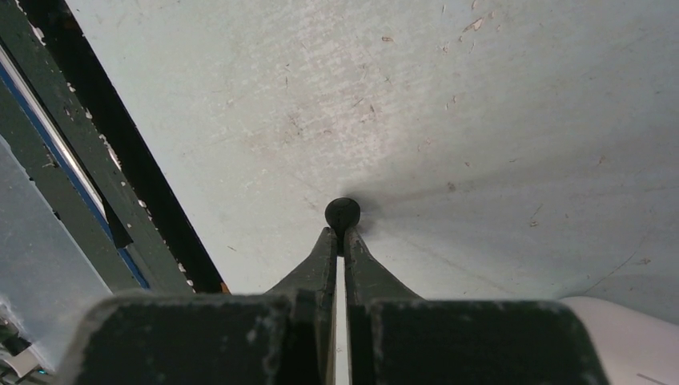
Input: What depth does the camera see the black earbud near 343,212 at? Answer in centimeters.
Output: roughly 15.3 centimeters
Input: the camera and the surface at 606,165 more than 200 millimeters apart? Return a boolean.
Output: false
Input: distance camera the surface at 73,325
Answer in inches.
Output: roughly 16.3 inches
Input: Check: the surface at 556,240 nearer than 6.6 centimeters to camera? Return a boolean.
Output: false
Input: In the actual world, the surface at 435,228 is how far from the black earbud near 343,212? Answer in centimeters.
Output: roughly 4.0 centimeters
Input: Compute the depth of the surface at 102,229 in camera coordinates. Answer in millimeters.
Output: roughly 266 millimeters
